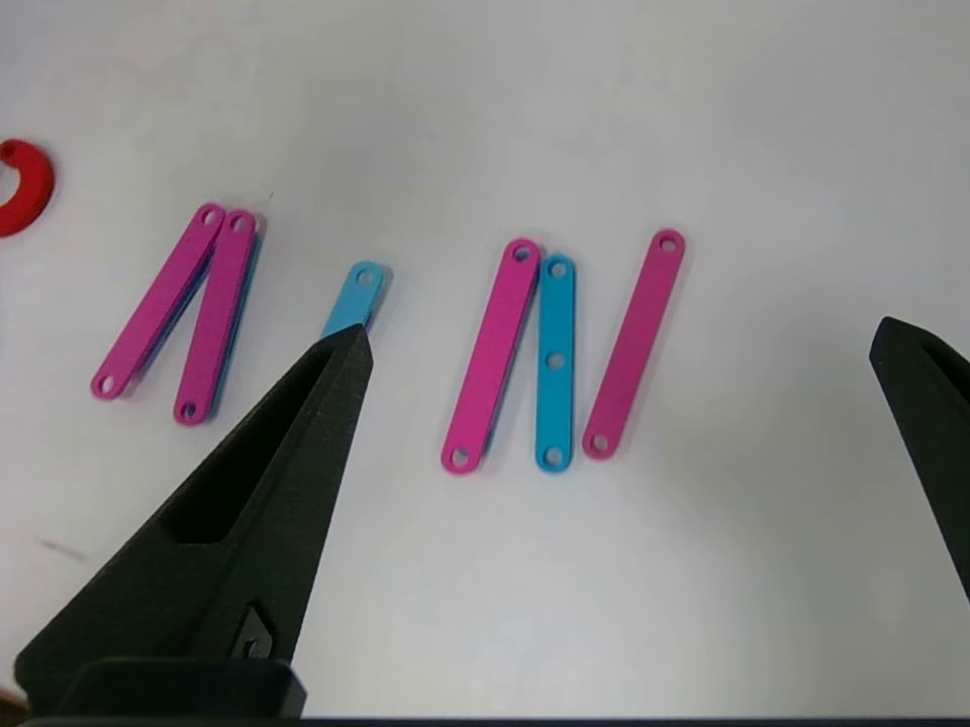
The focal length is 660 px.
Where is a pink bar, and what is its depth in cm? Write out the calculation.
Location: (518, 269)
Edges: (456, 473), (527, 240)
Size in pixels = sqrt((527 - 456)**2 + (473 - 240)**2) = 244 px
Actual size ~ 12.9 cm
Distance from the camera = focal length * actual size / size in pixels = 660 * 12.9 / 244 = 34.9 cm
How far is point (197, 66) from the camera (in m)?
0.43
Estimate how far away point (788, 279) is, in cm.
34.1
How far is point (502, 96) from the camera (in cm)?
39.3
